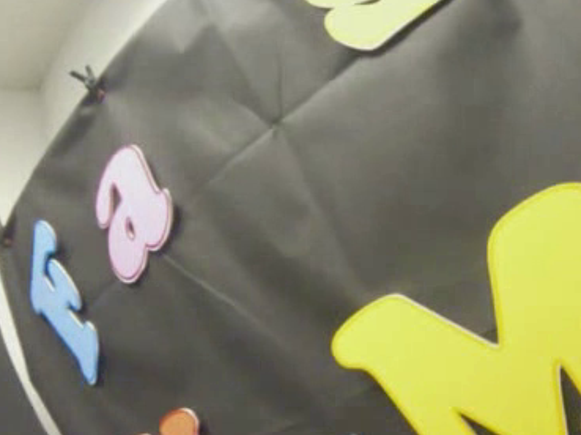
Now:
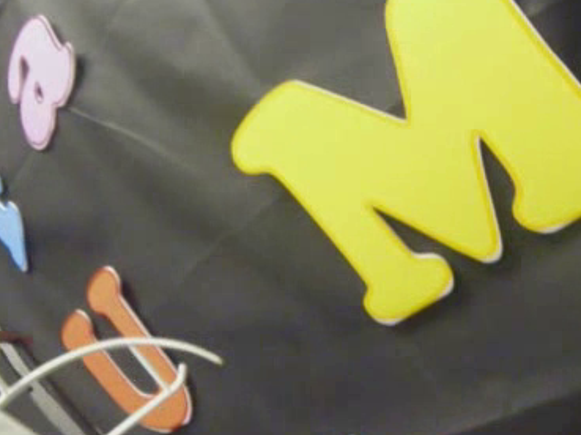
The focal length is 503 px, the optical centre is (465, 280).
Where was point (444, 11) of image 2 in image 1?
[541, 252]
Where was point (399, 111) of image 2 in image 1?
[492, 336]
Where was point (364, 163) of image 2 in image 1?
[456, 376]
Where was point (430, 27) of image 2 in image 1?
[527, 265]
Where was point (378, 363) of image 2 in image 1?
out of view
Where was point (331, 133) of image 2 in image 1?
[427, 346]
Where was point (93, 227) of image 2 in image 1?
[174, 368]
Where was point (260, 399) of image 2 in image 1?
out of view
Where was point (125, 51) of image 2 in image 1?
[224, 214]
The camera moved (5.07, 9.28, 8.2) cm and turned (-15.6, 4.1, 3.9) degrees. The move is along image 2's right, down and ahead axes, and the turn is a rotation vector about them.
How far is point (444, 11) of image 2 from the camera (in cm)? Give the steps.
In image 1: (541, 252)
Lens distortion: too large to triangulate
Estimated depth ~ 38.7 cm
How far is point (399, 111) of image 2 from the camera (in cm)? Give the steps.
In image 1: (492, 336)
Lens distortion: too large to triangulate
Estimated depth ~ 43.5 cm
